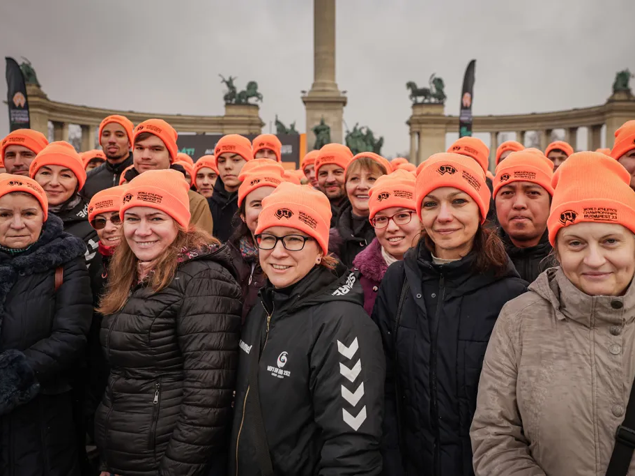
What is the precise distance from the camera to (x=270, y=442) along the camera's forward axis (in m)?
2.38

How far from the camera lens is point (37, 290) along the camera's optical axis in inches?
131

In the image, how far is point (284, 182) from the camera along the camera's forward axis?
9.63ft

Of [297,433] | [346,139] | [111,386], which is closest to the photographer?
[297,433]

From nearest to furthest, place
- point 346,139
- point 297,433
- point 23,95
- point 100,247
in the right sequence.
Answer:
point 297,433, point 100,247, point 23,95, point 346,139

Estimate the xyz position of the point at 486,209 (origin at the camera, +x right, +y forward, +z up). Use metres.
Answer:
(1.04, 2.73, 0.18)

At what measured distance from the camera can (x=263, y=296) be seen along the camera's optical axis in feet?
8.63

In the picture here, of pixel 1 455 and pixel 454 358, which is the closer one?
pixel 454 358

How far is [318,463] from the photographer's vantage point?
2.34 metres

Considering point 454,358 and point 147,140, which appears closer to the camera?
point 454,358

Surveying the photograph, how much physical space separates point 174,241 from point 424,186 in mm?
1694

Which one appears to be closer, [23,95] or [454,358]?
[454,358]

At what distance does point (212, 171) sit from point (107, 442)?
7.07 meters

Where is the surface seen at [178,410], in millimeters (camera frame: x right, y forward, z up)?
(-830, 2705, -1032)

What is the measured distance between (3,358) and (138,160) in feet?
9.65

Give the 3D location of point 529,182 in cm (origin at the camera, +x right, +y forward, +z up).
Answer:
(173, 359, 45)

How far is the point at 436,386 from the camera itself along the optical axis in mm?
2412

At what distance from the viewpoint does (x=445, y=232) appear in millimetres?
2562

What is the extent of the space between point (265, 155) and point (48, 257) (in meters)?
5.59

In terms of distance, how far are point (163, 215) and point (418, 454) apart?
2.17 m

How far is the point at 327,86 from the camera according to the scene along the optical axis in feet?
105

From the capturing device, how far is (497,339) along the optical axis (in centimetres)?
213

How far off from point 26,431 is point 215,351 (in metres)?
1.78
